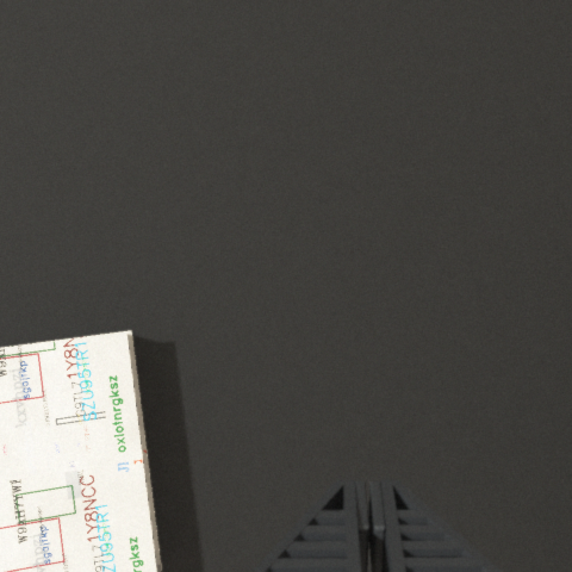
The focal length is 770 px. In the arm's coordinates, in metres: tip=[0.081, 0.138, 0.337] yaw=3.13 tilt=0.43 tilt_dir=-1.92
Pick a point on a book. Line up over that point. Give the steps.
Book: at (2, 461)
Going straight down, the gripper lands at: (264, 386)
Offset right in the image ≈ -0.123 m
Offset up in the image ≈ -0.030 m
Image right, in the arm's axes = (cos(yaw), sin(yaw)) = (cos(3.13), sin(3.13)) = (-1.000, 0.012)
Image up, in the arm's axes = (-sin(yaw), cos(yaw)) = (-0.012, -1.000)
Move = offset right · image right + offset up · image up = -0.123 · (-1.000, 0.012) + (-0.030) · (-0.012, -1.000) = (0.123, 0.029) m
Goal = tip + move = (0.081, 0.138) + (0.123, 0.029) = (0.204, 0.167) m
Length of the move = √(0.123² + 0.029²) = 0.126 m
Already lined up (within 0.02 m)? 0.126 ≥ 0.02, so no
